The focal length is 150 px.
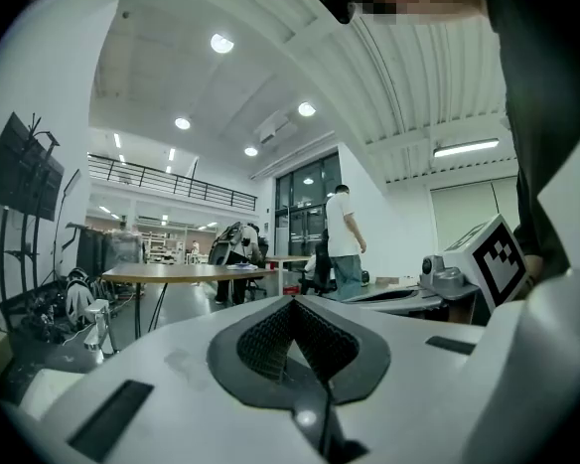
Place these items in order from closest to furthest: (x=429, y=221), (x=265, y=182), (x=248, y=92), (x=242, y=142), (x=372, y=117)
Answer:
(x=372, y=117), (x=429, y=221), (x=248, y=92), (x=242, y=142), (x=265, y=182)

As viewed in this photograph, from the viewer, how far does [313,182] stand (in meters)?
5.43

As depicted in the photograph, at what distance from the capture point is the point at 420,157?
2084 mm

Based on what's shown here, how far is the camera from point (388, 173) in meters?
2.84

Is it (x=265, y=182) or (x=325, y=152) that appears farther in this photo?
(x=265, y=182)

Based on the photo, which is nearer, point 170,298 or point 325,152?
point 170,298

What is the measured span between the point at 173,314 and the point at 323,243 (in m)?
2.30

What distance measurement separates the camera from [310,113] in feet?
12.08

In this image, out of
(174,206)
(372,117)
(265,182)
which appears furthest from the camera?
(265,182)

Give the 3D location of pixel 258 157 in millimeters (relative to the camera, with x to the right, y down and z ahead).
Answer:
(-1453, -3441, 6378)

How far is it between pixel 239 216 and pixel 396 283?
235.50 inches

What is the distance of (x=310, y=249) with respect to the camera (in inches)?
210.11

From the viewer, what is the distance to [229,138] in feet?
17.10

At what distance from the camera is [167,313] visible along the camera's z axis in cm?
157.7

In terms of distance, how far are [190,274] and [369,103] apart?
239.0cm

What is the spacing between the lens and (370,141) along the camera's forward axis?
1.97 m

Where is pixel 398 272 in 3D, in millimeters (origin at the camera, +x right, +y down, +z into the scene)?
(2611, 1011, 3110)

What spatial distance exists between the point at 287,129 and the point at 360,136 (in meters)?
3.68

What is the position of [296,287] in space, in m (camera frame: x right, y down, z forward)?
(0.131, 1.141, 2.980)

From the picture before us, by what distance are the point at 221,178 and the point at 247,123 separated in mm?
2576

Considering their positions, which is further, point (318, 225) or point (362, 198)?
point (318, 225)

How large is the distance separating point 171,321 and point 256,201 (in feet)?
19.97

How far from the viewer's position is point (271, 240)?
249.27 inches
